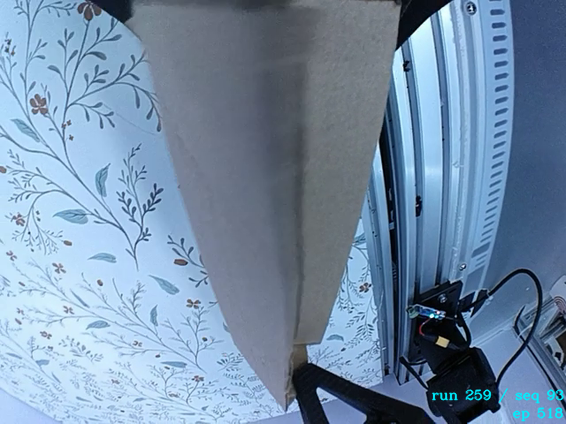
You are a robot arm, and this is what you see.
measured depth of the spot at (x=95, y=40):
13.5 centimetres
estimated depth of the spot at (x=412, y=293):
32.6 centimetres
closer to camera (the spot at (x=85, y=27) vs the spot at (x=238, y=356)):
the spot at (x=85, y=27)
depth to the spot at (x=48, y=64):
13.3 centimetres
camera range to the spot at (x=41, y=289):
22.7 centimetres
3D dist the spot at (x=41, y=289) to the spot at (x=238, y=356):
23.6 centimetres
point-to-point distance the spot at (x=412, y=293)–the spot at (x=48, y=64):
40.4 centimetres
